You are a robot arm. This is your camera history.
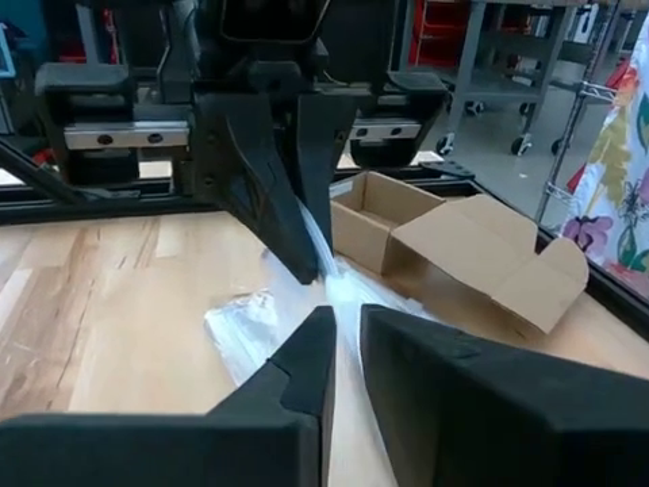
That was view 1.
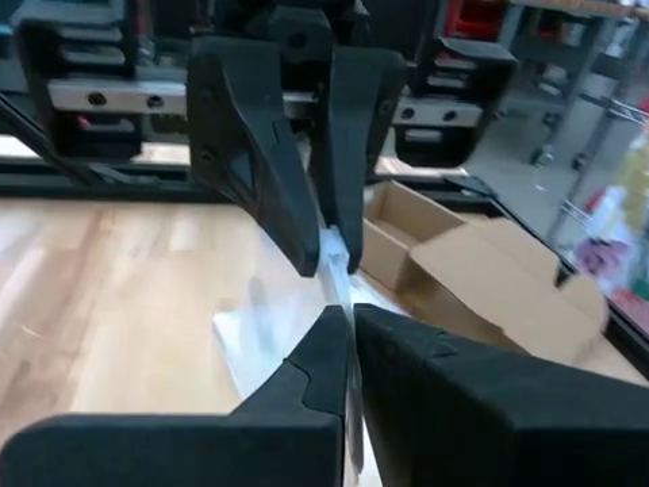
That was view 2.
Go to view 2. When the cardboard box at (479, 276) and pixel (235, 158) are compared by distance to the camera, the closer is pixel (235, 158).
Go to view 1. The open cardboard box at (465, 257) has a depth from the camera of 0.384 metres.
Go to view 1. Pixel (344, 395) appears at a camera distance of 0.303 metres.
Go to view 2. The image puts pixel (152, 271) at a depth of 0.403 metres.
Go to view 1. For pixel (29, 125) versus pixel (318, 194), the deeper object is pixel (29, 125).
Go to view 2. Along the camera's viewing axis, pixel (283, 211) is 0.129 metres out.
